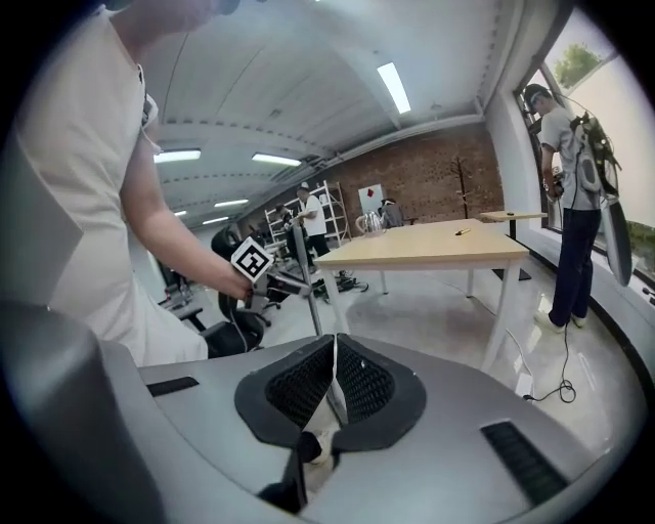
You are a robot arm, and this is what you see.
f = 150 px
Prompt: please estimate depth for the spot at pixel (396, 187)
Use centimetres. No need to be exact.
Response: 274 centimetres

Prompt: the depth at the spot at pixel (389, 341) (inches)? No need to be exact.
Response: 38 inches

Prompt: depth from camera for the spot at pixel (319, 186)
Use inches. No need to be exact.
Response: 128 inches

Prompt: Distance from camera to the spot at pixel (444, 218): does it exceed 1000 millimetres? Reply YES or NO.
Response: YES

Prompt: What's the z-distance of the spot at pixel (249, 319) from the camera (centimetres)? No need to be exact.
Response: 78 centimetres

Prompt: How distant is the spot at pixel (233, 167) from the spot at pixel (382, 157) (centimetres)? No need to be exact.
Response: 299 centimetres

